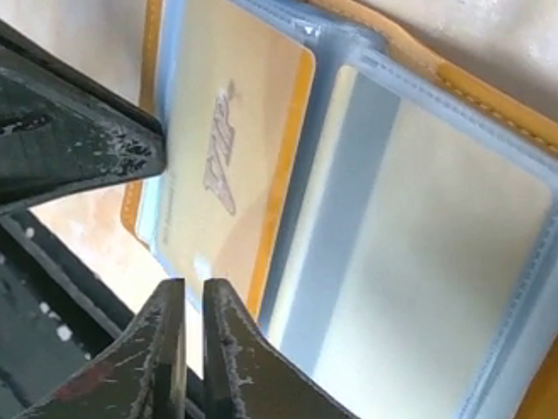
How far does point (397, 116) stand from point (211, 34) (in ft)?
0.213

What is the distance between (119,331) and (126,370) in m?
0.198

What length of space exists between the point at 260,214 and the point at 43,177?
6.6cm

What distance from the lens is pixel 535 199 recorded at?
4.85 inches

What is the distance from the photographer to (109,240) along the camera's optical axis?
26.5 centimetres

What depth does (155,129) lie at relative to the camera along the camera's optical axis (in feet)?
0.679

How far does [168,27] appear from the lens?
0.198m

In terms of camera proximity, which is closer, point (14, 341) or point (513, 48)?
point (513, 48)

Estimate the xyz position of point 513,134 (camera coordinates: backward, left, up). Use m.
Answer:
(-0.126, -0.039, 0.013)

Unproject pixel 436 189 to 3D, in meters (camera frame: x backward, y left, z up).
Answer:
(-0.138, -0.029, 0.004)

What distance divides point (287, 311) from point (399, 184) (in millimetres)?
50

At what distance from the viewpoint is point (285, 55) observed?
0.166 meters

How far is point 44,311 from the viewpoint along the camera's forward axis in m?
0.317

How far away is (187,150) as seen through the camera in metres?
0.204

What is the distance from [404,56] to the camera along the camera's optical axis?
150 mm

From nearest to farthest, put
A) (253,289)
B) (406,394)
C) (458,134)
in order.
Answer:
1. (458,134)
2. (406,394)
3. (253,289)

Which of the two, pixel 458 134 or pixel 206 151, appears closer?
pixel 458 134

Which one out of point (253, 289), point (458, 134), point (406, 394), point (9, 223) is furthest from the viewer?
point (9, 223)

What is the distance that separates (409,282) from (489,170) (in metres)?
0.030

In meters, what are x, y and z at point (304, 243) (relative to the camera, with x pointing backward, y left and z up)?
(-0.170, -0.005, -0.008)

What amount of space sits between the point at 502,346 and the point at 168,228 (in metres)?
0.113

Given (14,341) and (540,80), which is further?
(14,341)

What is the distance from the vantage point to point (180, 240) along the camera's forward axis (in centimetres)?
21.4
